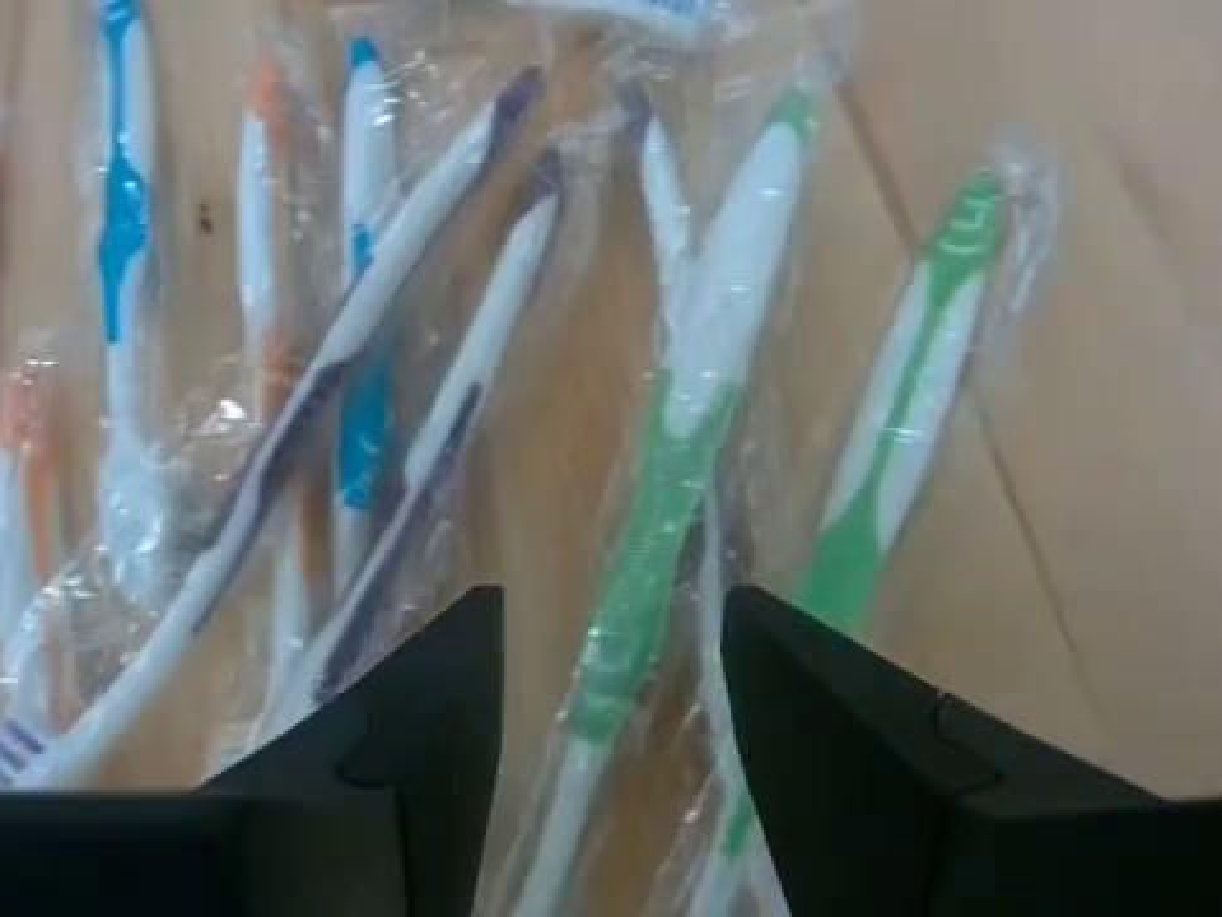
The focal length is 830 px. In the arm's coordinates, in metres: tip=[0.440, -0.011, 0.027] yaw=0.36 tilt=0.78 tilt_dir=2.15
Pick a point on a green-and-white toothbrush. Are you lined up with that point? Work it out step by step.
Green-and-white toothbrush: pixel (688, 513)
Going straight down, the gripper lands at: (654, 653)
Error right in the image ≈ 0.008 m
Error up in the image ≈ 0.023 m
Image right, in the arm's axes = (cos(yaw), sin(yaw)) = (cos(0.36), sin(0.36)) = (0.936, 0.352)
Image up, in the arm's axes = (-sin(yaw), cos(yaw)) = (-0.352, 0.936)
Move = error right · image right + error up · image up = 0.008 · (0.936, 0.352) + 0.023 · (-0.352, 0.936) = (-0.001, 0.024) m
Target = tip + move = (0.440, -0.011) + (-0.001, 0.024) = (0.439, 0.013) m
Length of the move = √((-0.001)² + 0.024²) = 0.024 m
Lined up (within 0.02 m)? 0.024 ≥ 0.02, so no
